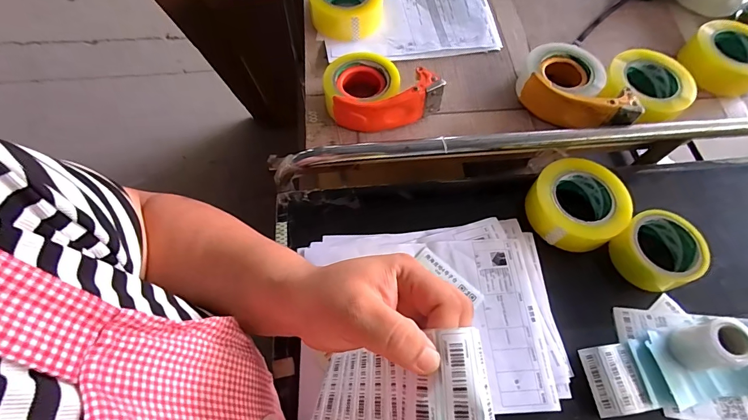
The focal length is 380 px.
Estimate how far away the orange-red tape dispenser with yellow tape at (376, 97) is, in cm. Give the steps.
Edge pixels: (322, 79), (440, 107)
Actual size ≈ 18.0 cm
Size in pixels = √((440 - 322)² + (107 - 79)²) = 121 px
Depth = focal length × actual size / size in pixels = 380 × 18.0 / 121 = 56.5 cm
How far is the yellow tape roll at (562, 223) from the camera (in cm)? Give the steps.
Edge pixels: (525, 205), (633, 205)
Actual size ≈ 15.0 cm
Size in pixels = 633 - 525 = 108 px
Depth = focal length × actual size / size in pixels = 380 × 15.0 / 108 = 52.8 cm
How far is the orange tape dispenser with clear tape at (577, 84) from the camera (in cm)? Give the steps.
Edge pixels: (516, 95), (636, 95)
Actual size ≈ 18.1 cm
Size in pixels = 636 - 516 = 120 px
Depth = focal length × actual size / size in pixels = 380 × 18.1 / 120 = 57.3 cm
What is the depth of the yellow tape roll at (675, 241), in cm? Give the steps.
Edge pixels: (608, 252), (710, 252)
Actual size ≈ 13.4 cm
Size in pixels = 710 - 608 = 102 px
Depth = focal length × actual size / size in pixels = 380 × 13.4 / 102 = 49.9 cm
